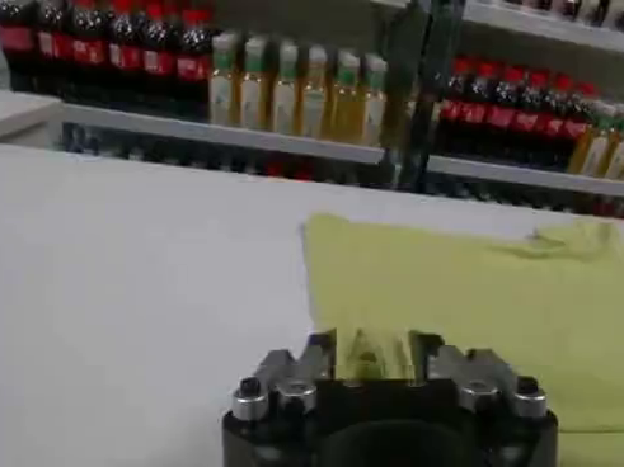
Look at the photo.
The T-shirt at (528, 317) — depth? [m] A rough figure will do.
I'd say 0.33 meters.

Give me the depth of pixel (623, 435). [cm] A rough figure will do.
It's roughly 23 centimeters from the lens.

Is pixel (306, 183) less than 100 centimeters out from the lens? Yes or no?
yes

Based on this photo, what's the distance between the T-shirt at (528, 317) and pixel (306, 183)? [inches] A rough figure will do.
Close to 12 inches.

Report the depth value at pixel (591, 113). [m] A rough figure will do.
Close to 1.04 meters.

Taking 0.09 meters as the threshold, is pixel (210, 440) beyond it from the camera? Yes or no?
yes

